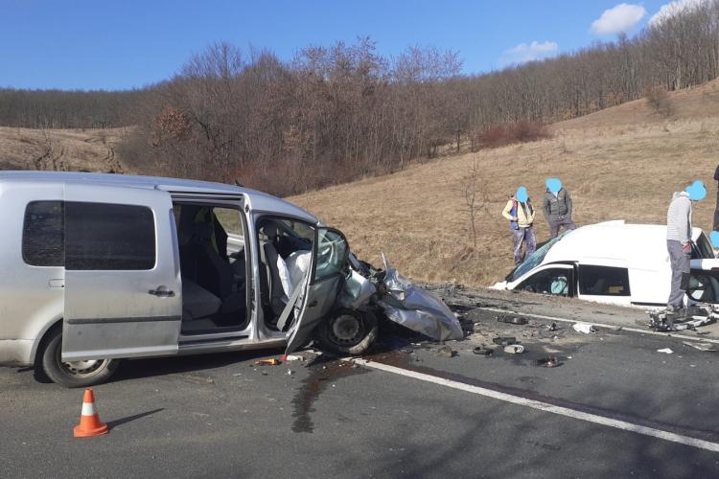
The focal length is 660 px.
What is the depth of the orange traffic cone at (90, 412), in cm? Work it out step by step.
Opposite edges: (90, 387), (90, 437)
Real span ~ 33.5 cm
Span in pixels = 437 - 387 = 50 px
Depth = focal length * real span / span in pixels = 660 * 33.5 / 50 = 442.2 cm
